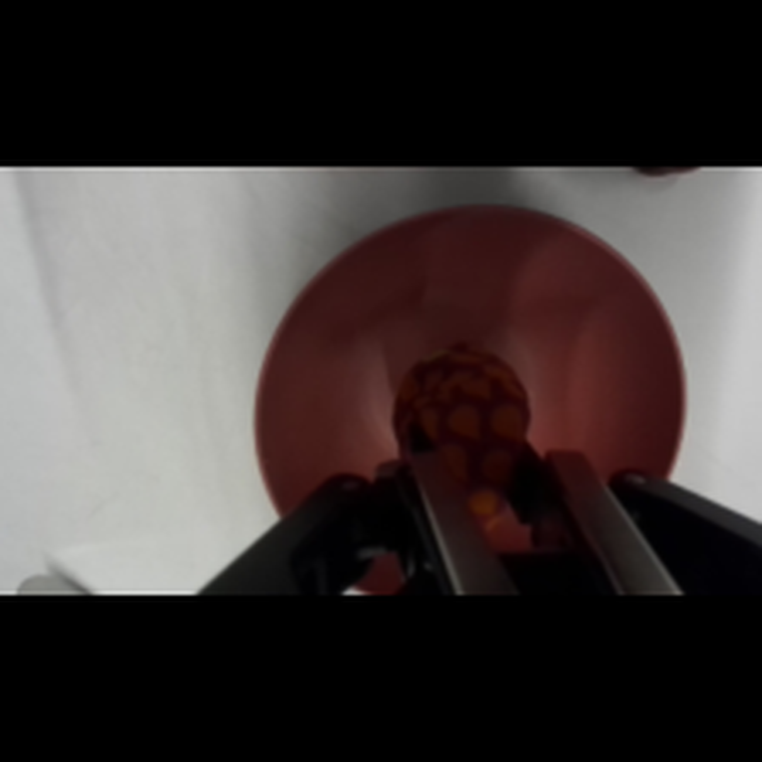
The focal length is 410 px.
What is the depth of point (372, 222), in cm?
20.1
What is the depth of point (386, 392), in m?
0.218
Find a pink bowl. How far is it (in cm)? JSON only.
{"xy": [597, 355], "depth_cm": 19.0}
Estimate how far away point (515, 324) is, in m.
0.209
